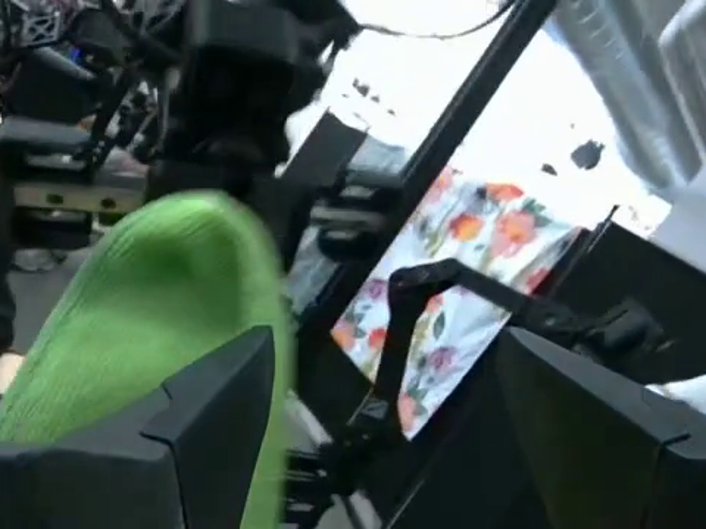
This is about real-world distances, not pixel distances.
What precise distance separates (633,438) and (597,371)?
0.019 m

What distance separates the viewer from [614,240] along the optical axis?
4.872ft

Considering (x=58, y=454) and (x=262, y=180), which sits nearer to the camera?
(x=58, y=454)

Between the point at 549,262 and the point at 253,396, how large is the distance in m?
2.381

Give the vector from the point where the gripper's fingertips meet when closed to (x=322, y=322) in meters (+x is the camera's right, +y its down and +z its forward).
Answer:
(-0.051, 0.060, 0.551)

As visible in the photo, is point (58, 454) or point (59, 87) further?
point (59, 87)

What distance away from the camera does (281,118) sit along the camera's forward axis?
0.752 ft

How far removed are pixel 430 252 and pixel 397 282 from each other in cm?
208.8

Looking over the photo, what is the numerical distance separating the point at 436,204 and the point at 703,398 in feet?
8.020

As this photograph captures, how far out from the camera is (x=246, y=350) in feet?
0.292

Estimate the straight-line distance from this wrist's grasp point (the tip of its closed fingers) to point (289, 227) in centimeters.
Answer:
12.5

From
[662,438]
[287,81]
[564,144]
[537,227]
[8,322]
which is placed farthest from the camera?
[564,144]

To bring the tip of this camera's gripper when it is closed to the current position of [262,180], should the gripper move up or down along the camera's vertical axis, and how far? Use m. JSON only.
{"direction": "up", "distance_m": 0.059}

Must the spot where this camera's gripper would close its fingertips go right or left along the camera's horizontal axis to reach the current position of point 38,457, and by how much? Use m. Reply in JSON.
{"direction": "left", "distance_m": 0.033}

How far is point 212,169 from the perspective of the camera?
8.41 inches

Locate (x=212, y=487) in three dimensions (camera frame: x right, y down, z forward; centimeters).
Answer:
(-2.1, 3.3, 6.9)

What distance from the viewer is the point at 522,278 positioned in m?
2.342

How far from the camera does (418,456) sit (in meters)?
2.395

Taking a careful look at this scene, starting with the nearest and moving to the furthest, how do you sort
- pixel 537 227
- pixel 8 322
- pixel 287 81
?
pixel 287 81 → pixel 8 322 → pixel 537 227

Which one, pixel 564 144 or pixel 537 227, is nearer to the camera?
pixel 537 227

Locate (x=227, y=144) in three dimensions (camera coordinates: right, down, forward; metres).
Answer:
(-0.059, -0.056, 0.222)

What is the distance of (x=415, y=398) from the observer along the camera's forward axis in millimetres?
2533

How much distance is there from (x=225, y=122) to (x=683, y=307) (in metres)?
1.464

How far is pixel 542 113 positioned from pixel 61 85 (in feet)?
9.742

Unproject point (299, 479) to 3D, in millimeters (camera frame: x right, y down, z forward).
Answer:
(-88, 355, 778)

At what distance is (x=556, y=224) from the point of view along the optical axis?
2326mm

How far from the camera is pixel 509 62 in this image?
603 mm
